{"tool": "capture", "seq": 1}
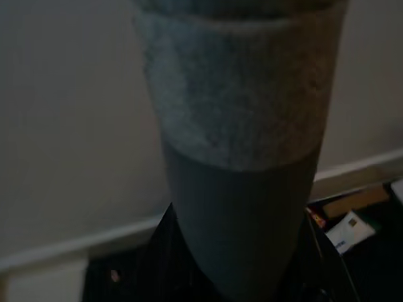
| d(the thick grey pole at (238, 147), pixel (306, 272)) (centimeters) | 3.1 |
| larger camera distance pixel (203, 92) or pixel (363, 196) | pixel (363, 196) |
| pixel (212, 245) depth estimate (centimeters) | 6.0 |
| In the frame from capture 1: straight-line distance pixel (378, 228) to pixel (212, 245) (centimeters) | 71.4 |
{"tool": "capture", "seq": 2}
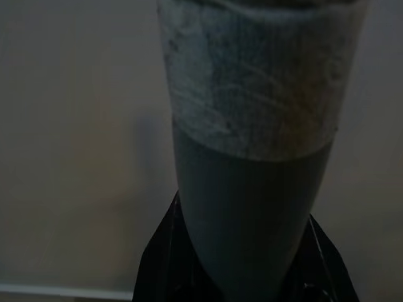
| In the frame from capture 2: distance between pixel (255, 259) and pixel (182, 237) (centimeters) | 1.7 |
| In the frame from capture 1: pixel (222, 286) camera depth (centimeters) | 6.6 |
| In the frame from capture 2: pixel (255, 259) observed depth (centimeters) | 6.0 |
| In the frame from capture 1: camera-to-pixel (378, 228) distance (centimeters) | 65.7 |
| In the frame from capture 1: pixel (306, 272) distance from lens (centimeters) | 6.4 |
